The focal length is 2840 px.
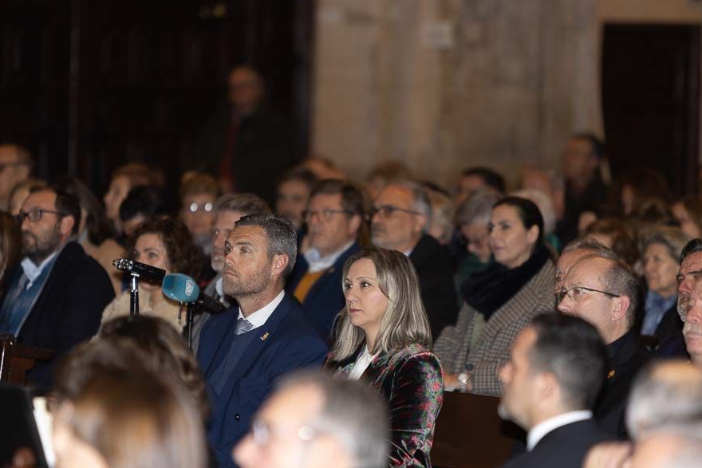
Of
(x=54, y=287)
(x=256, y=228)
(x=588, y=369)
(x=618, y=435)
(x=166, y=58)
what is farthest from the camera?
(x=166, y=58)

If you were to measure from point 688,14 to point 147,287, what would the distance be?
14.8 m

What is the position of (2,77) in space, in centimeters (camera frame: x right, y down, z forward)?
(-292, -131, 2383)

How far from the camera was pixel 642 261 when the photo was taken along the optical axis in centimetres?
1587

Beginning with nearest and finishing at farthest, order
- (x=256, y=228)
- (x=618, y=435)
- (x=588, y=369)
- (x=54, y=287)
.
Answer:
(x=588, y=369)
(x=618, y=435)
(x=256, y=228)
(x=54, y=287)

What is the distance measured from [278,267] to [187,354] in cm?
406

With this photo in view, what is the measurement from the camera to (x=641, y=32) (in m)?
28.3

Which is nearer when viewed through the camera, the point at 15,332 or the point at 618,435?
the point at 618,435

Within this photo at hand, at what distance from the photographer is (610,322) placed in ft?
38.2

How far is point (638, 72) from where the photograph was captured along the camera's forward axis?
2845 centimetres

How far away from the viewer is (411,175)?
22893 mm

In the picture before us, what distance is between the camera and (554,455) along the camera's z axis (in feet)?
25.9

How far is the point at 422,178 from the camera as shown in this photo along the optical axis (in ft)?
79.5

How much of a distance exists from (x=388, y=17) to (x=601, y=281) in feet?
44.7

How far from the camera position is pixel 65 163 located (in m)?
24.4

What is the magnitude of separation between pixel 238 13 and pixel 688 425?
1969 cm

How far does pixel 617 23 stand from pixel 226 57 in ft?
14.9

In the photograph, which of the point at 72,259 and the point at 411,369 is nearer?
the point at 411,369

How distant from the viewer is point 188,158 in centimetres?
2531

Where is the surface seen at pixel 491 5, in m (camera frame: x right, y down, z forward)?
(1.23, -2.00, 25.00)

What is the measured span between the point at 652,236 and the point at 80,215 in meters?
3.18

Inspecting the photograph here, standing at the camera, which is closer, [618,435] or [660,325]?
[618,435]

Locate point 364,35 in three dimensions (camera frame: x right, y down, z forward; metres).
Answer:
(0.12, -1.75, 25.03)
